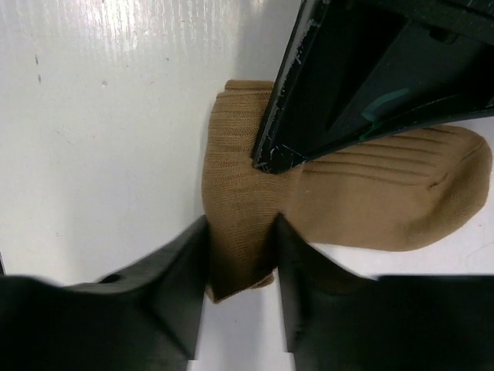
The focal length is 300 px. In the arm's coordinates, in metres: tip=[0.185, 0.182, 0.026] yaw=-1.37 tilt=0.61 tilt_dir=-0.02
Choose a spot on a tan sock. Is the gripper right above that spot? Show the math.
Tan sock: at (397, 192)
Going straight down, the gripper lands at: (242, 221)
Offset right in the image: about 0.089 m
Offset up in the image: about 0.006 m
Image right, in the arm's axes = (cos(yaw), sin(yaw)) = (cos(-1.37), sin(-1.37)) = (0.199, -0.980)
Image up, in the arm's axes = (-sin(yaw), cos(yaw)) = (0.980, 0.199)
Move = offset right * image right + offset up * image up = 0.089 * (0.199, -0.980) + 0.006 * (0.980, 0.199) = (0.024, -0.086) m
New position = tip + move = (0.185, 0.182) + (0.024, -0.086) = (0.209, 0.096) m
Distance to move = sqrt(0.024^2 + (-0.086)^2) = 0.089 m
Lined up (within 0.02 m)? 0.089 >= 0.02, so no
